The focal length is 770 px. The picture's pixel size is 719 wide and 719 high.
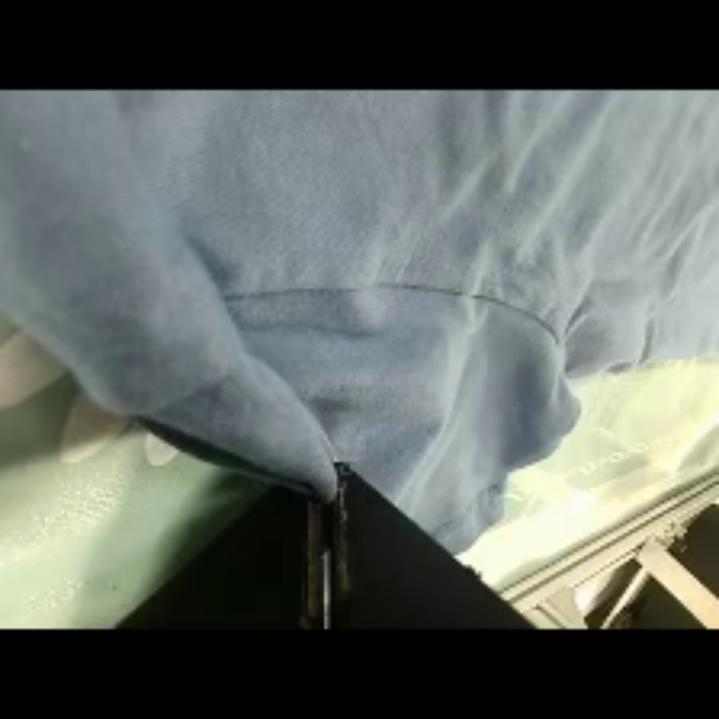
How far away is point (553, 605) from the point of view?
1.338ft

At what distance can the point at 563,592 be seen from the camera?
0.42 metres
